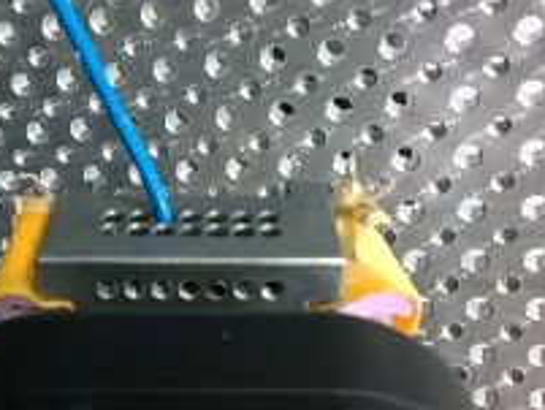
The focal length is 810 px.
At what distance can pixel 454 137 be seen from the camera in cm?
27.4

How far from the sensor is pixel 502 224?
0.286 meters

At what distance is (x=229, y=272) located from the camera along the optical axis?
0.370 ft

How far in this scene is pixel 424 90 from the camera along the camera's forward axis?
0.269 m

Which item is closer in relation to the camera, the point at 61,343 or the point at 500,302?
the point at 61,343

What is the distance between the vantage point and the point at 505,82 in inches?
10.31

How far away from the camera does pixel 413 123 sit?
27.5 centimetres

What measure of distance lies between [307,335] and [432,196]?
0.680ft

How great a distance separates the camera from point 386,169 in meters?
0.285

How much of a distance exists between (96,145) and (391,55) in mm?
116

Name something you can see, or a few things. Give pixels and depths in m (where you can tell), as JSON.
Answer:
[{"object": "thin blue cable", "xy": [74, 33]}, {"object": "perforated metal bench", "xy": [494, 50], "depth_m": 0.258}, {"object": "grey rectangular metal connector", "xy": [185, 245]}]

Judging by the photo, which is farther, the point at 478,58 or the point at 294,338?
the point at 478,58

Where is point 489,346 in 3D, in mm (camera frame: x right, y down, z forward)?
(79, 52, 311)

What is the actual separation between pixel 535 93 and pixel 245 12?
0.312ft

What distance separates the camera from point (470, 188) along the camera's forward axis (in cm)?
28.2

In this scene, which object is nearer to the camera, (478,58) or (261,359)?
(261,359)

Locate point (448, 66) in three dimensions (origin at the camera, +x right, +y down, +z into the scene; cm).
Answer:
(5.5, -4.4, 26.3)

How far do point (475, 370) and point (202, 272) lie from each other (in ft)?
0.748
